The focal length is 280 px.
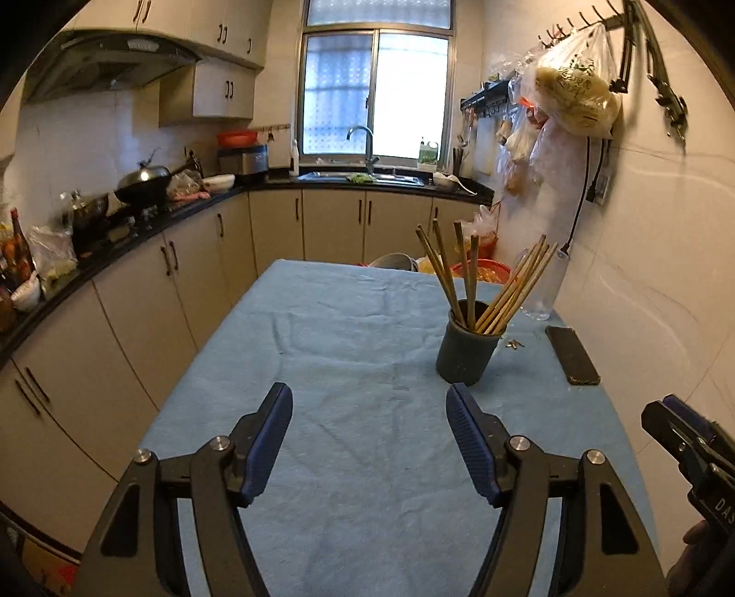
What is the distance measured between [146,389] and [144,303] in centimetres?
34.6

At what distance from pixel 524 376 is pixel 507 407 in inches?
3.25

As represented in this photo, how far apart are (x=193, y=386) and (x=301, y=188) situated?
1.397 m

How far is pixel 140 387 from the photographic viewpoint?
0.807 m

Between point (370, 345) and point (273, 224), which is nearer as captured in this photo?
point (370, 345)

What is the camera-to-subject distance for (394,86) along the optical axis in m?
1.560

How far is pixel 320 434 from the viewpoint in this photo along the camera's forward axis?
306mm

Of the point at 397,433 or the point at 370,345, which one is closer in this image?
the point at 397,433

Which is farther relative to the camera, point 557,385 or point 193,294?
point 193,294

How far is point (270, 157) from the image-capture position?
71.82 inches

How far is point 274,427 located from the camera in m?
0.092

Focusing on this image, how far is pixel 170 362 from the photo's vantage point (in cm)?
100.2

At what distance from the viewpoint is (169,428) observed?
27.4cm

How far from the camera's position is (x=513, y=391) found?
372mm

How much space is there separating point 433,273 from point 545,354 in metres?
0.575

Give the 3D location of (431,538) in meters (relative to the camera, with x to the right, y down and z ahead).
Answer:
(0.062, 0.217, 0.205)

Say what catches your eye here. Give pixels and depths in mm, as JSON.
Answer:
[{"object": "plain light blue tablecloth", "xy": [348, 348], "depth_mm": 435}]

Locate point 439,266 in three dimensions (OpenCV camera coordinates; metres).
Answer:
(0.086, -0.058, 0.324)
